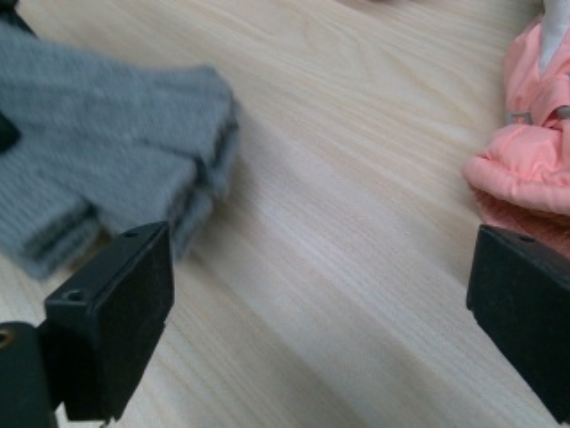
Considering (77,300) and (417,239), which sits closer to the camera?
(77,300)

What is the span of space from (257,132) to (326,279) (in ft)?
0.268

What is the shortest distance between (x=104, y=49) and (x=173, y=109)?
128 mm

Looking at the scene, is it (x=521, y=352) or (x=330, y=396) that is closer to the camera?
(x=521, y=352)

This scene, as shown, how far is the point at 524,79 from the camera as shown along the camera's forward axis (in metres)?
0.157

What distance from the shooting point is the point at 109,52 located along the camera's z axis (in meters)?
0.231

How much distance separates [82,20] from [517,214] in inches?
10.89

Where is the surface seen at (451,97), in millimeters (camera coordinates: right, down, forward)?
(83, -58, 192)

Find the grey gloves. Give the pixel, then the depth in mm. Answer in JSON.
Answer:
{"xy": [91, 161], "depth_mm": 136}

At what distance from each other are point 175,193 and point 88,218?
0.034m

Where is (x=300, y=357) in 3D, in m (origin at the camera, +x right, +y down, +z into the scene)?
(0.005, 0.049, 0.131)

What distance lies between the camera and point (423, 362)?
127 mm

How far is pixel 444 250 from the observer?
0.486 ft

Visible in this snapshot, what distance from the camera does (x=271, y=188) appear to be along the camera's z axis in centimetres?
16.9

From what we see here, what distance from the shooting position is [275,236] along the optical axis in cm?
15.7

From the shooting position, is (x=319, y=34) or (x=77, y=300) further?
(x=319, y=34)

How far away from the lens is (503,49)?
0.209 metres

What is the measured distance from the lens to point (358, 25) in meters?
0.228
